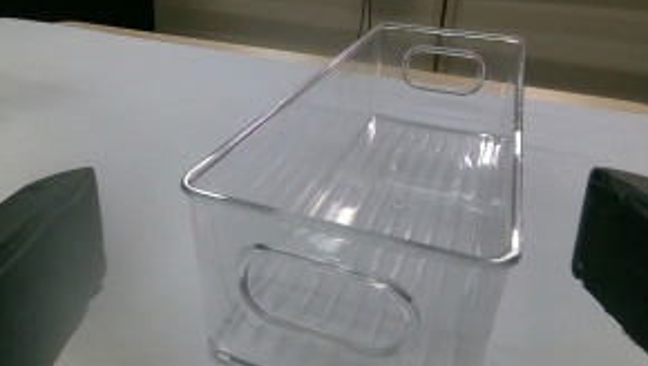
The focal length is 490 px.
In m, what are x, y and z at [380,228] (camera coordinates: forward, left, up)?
(0.261, -0.030, -0.024)

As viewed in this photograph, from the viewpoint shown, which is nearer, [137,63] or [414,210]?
[414,210]

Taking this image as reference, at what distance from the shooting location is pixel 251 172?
7.70 inches

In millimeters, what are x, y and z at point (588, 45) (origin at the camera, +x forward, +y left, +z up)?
(1407, -755, 394)

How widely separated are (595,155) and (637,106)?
20.8 centimetres

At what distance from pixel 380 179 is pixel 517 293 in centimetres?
10.7

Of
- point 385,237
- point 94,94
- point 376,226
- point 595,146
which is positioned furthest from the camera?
point 94,94

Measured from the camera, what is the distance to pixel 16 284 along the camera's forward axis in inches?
2.35

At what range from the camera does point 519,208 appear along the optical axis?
142mm

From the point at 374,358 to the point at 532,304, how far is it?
0.096m

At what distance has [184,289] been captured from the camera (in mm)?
215

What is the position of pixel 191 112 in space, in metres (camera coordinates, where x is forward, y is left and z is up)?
(0.378, 0.106, 0.056)

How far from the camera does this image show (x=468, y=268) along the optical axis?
0.415 feet

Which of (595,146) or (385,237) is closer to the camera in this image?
(385,237)

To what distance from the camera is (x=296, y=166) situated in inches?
9.64

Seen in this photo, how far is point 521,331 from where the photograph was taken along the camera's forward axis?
0.676ft

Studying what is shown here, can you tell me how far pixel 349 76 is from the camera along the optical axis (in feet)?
0.981

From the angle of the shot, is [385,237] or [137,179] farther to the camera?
[137,179]

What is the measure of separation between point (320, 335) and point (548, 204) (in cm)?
18.6

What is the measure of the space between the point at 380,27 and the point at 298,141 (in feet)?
0.490

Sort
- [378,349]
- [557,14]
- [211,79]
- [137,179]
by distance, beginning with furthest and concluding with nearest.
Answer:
[557,14] → [211,79] → [137,179] → [378,349]

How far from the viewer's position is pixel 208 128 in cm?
35.6

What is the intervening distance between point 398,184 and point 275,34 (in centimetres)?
146.5
